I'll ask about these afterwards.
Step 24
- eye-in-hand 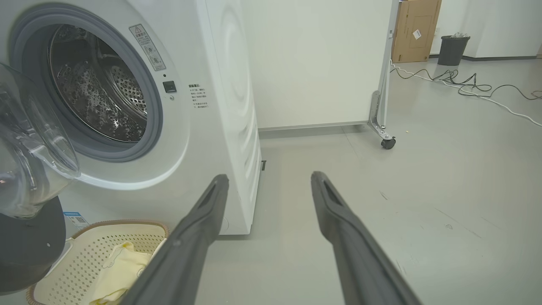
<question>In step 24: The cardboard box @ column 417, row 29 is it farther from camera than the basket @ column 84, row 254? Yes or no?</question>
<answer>yes</answer>
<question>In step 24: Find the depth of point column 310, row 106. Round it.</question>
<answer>109cm</answer>
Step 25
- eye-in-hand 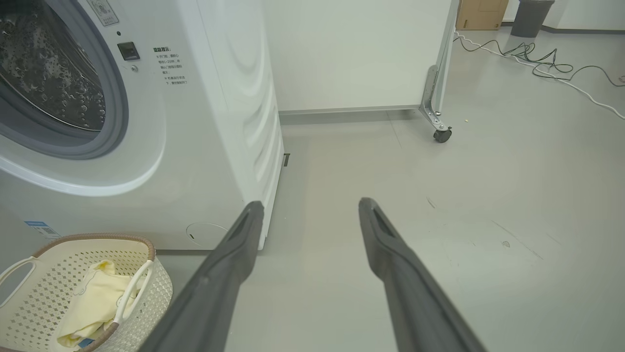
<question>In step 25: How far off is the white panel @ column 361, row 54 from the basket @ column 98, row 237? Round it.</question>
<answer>95cm</answer>
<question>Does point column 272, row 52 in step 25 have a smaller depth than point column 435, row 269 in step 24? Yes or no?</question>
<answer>no</answer>
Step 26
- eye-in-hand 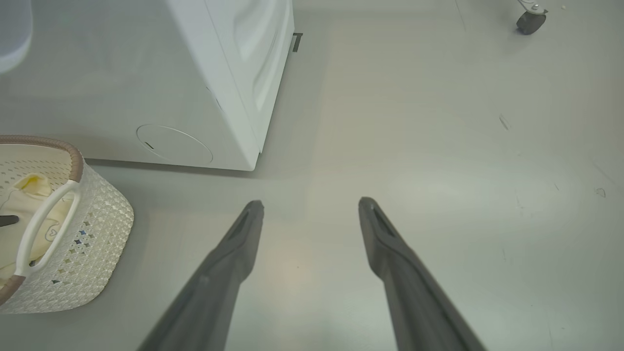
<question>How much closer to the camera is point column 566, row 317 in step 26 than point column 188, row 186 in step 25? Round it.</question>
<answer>14cm</answer>
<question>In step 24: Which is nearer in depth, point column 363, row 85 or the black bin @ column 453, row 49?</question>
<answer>point column 363, row 85</answer>
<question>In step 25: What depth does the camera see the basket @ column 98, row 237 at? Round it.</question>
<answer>50cm</answer>
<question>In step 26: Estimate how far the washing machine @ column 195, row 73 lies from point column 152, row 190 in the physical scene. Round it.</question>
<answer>29cm</answer>
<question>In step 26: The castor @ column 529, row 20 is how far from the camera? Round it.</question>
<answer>58cm</answer>
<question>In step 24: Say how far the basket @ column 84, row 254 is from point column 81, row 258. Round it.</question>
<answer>1cm</answer>
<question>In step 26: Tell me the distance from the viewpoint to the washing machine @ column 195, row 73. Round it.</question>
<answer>23cm</answer>
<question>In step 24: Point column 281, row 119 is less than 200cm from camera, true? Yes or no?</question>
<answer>yes</answer>
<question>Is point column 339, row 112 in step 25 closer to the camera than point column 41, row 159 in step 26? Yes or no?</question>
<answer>no</answer>
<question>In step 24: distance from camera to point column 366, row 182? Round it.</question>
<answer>82cm</answer>
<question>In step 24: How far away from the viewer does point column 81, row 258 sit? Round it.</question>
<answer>55cm</answer>
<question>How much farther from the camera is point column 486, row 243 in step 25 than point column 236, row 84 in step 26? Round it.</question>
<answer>29cm</answer>
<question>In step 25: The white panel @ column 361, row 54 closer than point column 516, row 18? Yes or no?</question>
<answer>yes</answer>
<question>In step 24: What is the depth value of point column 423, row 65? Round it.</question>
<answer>234cm</answer>
